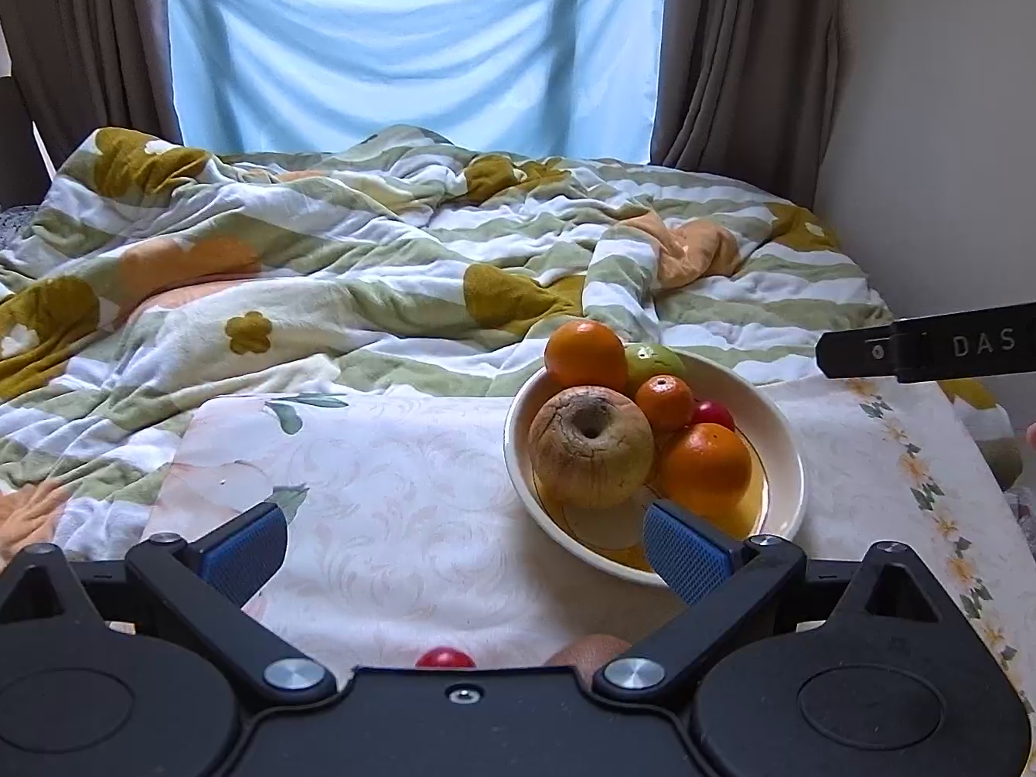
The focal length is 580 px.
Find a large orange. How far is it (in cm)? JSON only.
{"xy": [582, 351], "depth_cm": 34.3}
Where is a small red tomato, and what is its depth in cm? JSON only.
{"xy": [441, 655], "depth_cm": 24.9}
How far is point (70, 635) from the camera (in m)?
0.058
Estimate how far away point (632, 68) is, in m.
1.319
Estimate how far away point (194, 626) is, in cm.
6.9
